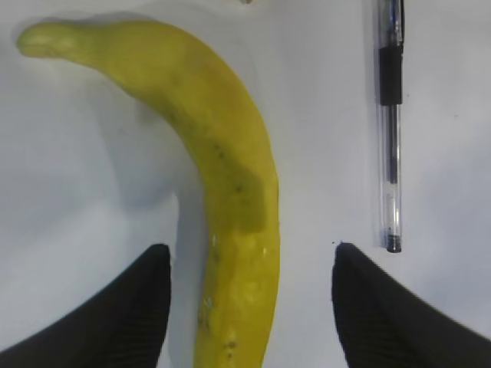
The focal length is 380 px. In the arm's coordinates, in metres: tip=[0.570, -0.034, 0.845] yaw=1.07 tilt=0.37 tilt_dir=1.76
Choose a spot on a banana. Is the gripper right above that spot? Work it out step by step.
Banana: pixel (229, 175)
Spot straight below the gripper: (228, 239)
Gap right in the picture ≈ 0.001 m
Gap up in the picture ≈ 0.026 m
Picture right, in the arm's axes = (cos(yaw), sin(yaw)) = (cos(1.07), sin(1.07)) = (0.480, 0.877)
Picture up, in the arm's axes = (-sin(yaw), cos(yaw)) = (-0.877, 0.480)
Move = gap right × picture right + gap up × picture up = 0.001 × (0.480, 0.877) + 0.026 × (-0.877, 0.480) = (-0.022, 0.013) m
New position = tip + move = (0.570, -0.034) + (-0.022, 0.013) = (0.548, -0.021) m
Length of the move = √((-0.022)² + 0.013²) = 0.026 m
Lined up (within 0.02 m)? 0.026 ≥ 0.02, so no
